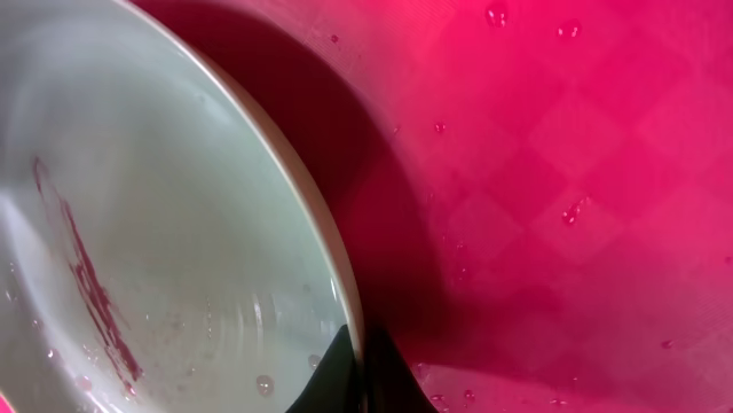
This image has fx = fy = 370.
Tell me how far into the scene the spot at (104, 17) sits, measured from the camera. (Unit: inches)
4 inches
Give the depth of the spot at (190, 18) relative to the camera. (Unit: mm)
92 millimetres
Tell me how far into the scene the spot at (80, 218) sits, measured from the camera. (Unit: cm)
13 centimetres
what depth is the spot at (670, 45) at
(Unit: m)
0.06 metres
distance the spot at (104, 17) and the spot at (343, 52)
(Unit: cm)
7 centimetres
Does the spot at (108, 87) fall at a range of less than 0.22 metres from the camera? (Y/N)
Y
